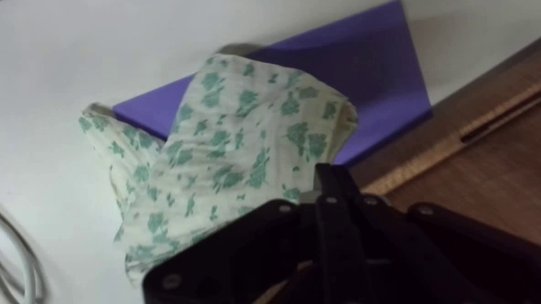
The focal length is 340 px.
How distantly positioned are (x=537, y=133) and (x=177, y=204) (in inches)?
10.38

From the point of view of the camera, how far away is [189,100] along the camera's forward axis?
28.1 cm

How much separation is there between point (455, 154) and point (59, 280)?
14.85 inches

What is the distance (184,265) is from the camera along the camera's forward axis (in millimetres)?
91

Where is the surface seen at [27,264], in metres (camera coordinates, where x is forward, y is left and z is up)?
(0.319, 0.230, -0.106)

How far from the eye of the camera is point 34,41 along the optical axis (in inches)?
11.23

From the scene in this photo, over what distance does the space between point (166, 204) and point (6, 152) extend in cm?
16.5

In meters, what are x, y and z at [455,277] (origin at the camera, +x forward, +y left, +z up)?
(0.079, -0.044, -0.030)

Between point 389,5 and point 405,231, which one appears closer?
point 405,231

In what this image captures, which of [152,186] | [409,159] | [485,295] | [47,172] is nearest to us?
[485,295]

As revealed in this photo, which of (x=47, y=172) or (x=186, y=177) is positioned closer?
(x=186, y=177)

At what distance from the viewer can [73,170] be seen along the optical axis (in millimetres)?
308

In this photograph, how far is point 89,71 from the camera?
289 mm

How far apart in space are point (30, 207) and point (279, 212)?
0.999 ft

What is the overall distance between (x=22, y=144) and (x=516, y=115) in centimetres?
40.9

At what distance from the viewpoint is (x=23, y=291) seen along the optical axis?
0.332 meters

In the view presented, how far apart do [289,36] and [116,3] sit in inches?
5.72

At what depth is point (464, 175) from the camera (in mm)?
236

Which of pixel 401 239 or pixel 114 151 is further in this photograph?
pixel 114 151

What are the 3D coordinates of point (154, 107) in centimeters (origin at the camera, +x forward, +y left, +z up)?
(29.4, 10.1, 3.9)

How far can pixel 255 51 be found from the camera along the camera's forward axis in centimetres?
28.1

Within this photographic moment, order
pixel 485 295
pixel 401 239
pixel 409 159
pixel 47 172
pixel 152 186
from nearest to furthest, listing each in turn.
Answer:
pixel 485 295 → pixel 401 239 → pixel 409 159 → pixel 152 186 → pixel 47 172

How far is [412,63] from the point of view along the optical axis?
0.915 ft
